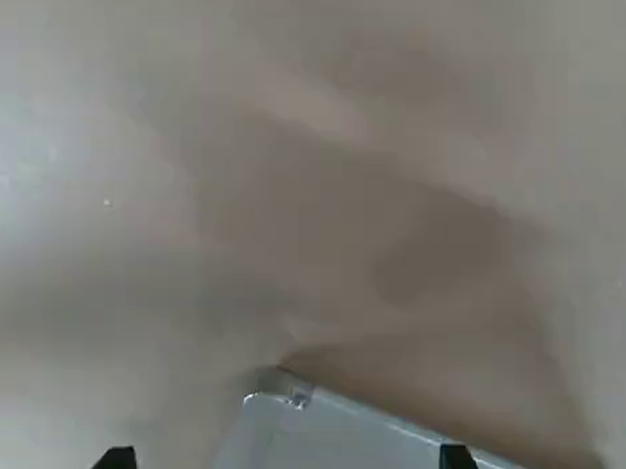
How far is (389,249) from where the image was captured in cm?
18.9

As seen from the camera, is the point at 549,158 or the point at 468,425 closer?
the point at 549,158

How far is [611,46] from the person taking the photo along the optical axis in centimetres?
15.3

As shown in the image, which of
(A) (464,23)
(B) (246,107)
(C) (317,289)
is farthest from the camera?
(C) (317,289)

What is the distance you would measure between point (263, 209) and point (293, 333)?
0.053 m

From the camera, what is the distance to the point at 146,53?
18.0cm

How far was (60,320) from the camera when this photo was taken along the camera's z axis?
23.0 centimetres

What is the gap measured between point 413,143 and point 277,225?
0.187 ft

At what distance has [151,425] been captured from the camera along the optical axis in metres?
0.244

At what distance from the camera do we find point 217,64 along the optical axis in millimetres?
176

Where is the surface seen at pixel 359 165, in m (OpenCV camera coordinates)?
(0.016, -0.023, 0.180)

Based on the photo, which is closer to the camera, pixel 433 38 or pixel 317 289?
pixel 433 38

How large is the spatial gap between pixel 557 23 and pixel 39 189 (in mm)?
191

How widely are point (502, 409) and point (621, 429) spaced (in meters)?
0.046

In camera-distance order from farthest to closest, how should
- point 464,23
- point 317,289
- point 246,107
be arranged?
point 317,289
point 246,107
point 464,23

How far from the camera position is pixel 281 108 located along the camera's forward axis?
0.583 feet

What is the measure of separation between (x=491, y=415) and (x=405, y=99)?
13.0cm

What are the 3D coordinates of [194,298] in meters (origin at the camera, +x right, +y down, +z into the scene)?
(-0.048, 0.026, 0.212)

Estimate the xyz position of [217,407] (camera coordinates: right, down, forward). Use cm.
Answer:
(-4.3, 7.8, 23.2)

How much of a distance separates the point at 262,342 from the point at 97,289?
7.3 centimetres

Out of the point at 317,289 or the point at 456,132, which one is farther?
the point at 317,289

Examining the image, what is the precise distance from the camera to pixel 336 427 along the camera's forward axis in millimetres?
187

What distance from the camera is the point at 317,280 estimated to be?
0.652 feet
